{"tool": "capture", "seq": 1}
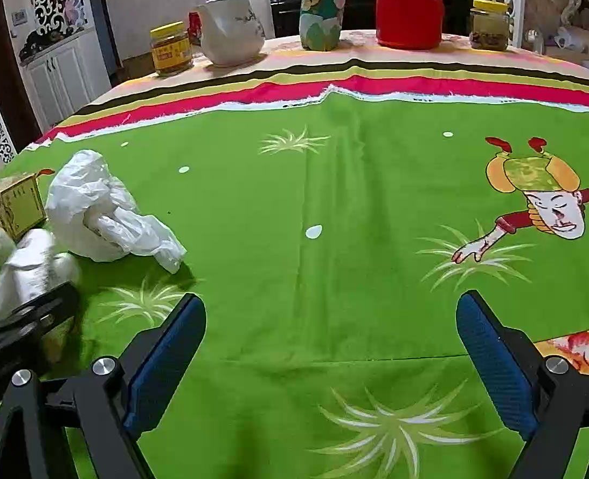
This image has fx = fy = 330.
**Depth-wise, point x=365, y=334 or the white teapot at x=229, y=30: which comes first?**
Point x=365, y=334 is nearer the lens.

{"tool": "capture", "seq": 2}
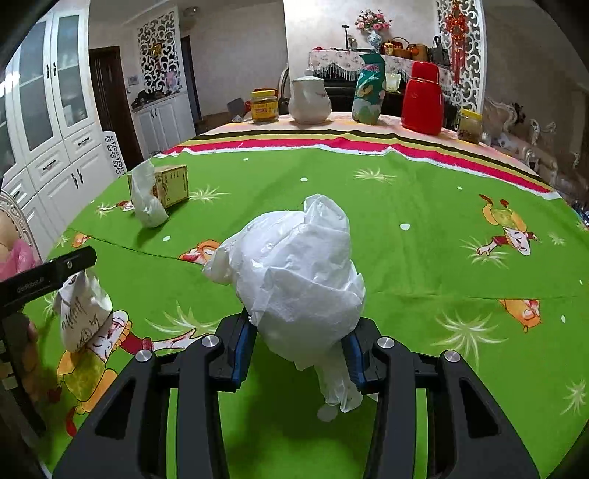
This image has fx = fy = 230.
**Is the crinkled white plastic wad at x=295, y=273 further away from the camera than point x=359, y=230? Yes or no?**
No.

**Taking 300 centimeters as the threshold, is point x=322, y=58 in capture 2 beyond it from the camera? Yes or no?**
No.

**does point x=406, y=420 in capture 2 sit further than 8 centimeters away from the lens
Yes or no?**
No.

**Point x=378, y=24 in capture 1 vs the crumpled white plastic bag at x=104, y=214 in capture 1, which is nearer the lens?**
The crumpled white plastic bag at x=104, y=214 in capture 1.

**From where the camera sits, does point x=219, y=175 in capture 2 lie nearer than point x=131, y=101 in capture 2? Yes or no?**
Yes.

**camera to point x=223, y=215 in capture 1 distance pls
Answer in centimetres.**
Its depth is about 24.8 centimeters.

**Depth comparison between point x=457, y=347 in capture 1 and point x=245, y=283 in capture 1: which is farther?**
Point x=245, y=283 in capture 1, by depth.

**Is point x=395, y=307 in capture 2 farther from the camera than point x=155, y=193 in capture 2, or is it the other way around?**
Point x=155, y=193 in capture 2 is the more distant one.

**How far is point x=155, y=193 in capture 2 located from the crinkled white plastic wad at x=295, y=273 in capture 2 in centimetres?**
Close to 26.1 centimeters.

